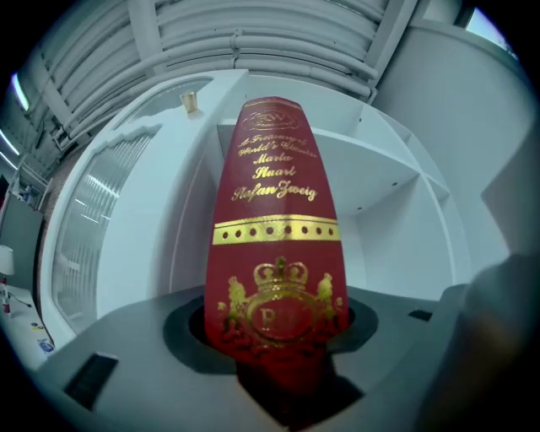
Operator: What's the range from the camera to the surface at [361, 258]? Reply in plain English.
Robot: Roughly 0.330 meters from the viewpoint.
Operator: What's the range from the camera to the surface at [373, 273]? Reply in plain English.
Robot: Roughly 0.288 meters from the viewpoint.
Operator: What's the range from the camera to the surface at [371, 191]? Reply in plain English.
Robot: Roughly 0.246 meters from the viewpoint.
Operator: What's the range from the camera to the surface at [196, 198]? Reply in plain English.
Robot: Roughly 0.097 meters from the viewpoint.
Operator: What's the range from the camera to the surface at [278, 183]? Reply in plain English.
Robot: Roughly 0.063 meters from the viewpoint.
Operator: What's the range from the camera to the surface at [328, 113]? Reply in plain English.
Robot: Roughly 0.340 meters from the viewpoint.
